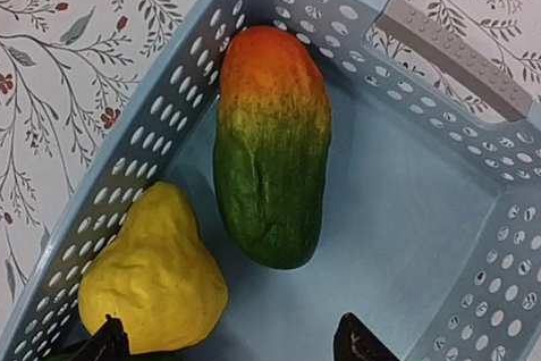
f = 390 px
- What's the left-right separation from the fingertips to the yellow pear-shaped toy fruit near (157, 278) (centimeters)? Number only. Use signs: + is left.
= 3.1
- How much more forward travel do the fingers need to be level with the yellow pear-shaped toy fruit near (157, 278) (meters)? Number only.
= 0.055
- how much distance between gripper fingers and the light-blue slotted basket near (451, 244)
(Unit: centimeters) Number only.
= 17.7
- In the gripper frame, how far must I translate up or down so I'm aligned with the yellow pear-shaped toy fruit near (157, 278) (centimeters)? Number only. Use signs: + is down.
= 3.6
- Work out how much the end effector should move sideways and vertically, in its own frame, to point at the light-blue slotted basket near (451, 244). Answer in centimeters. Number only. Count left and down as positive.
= (-13.8, 5.9)
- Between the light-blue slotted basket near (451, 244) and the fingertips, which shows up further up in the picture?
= the light-blue slotted basket near (451, 244)
